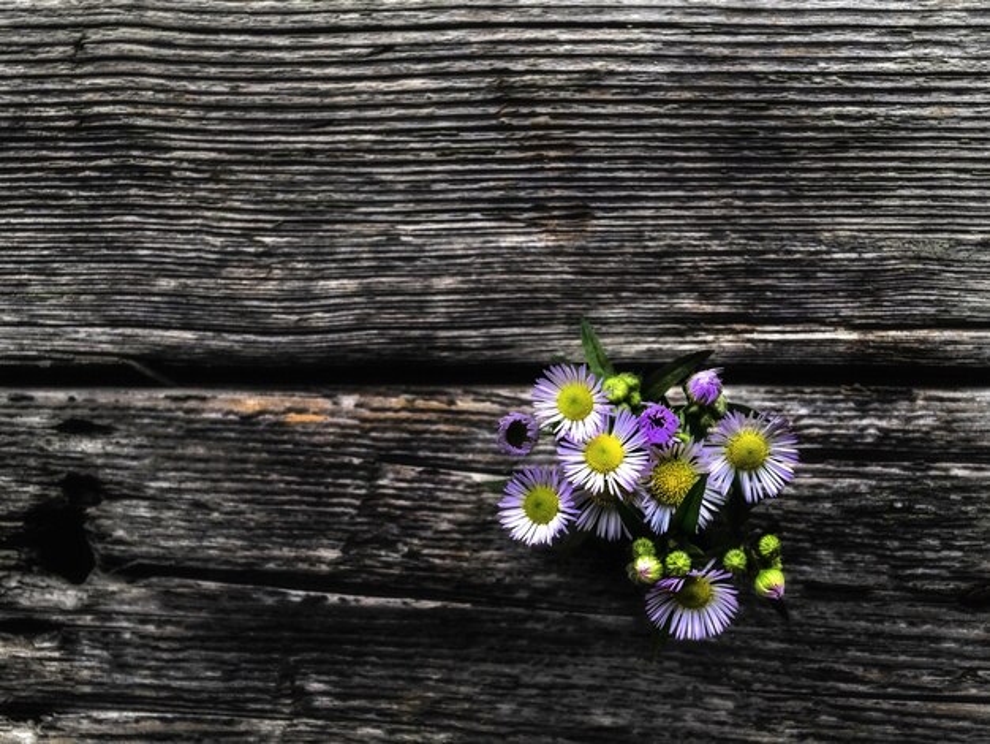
Based on the photo, the length of the flower bouquet is estimated at 5 centimeters.
